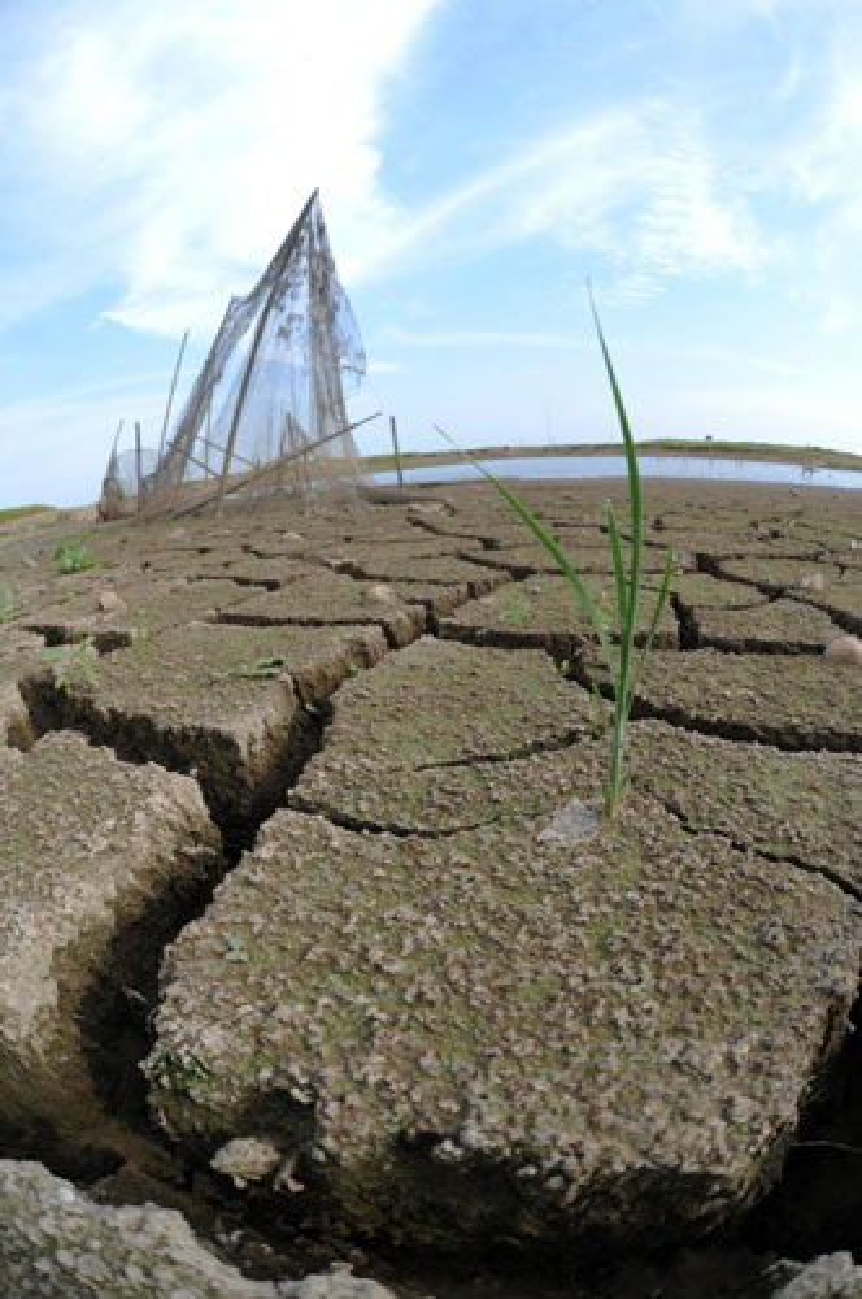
How far into the scene is the green grass blade at (632,474), counting from the camera?

14.7 inches

Measure the green grass blade at (632,474) to the small plant sprout at (624,585), straight line.

2.3 inches

Check the length of the small plant sprout at (624,585).

8.0 inches

Can you tell how far the small plant sprout at (624,585) is from the camera?

16.6 inches

